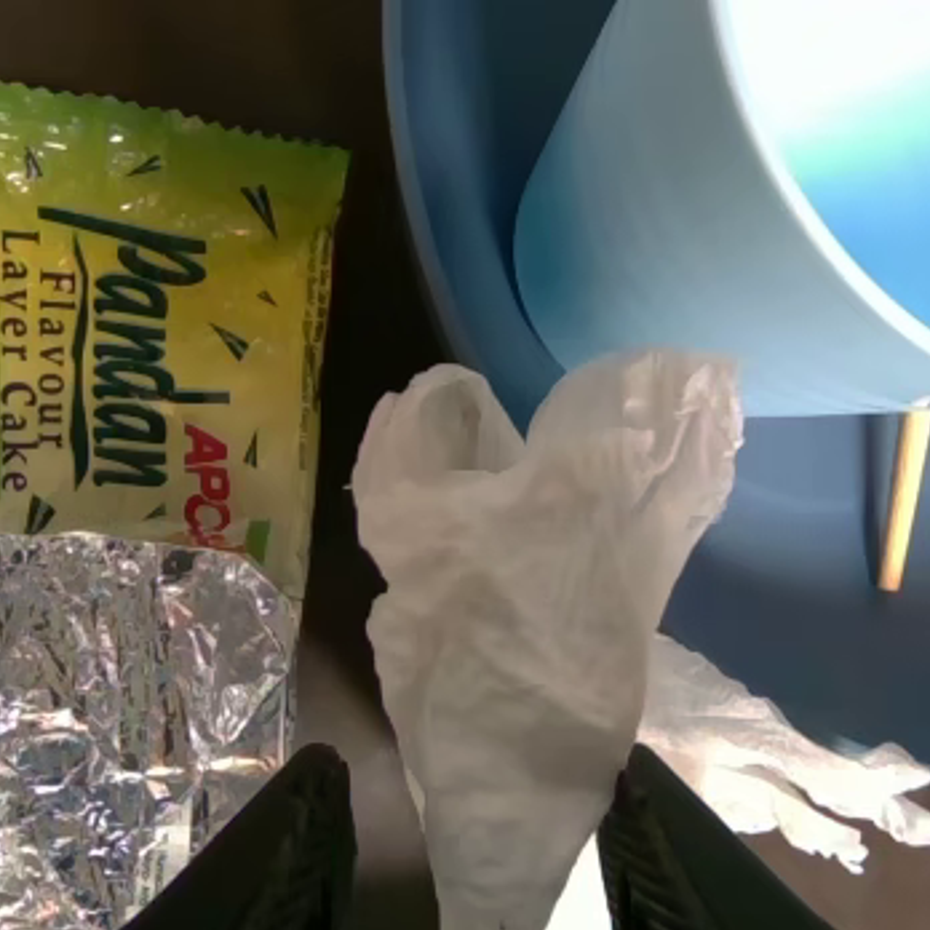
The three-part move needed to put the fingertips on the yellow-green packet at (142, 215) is 4.8 cm left, 5.1 cm up and 6.3 cm forward.
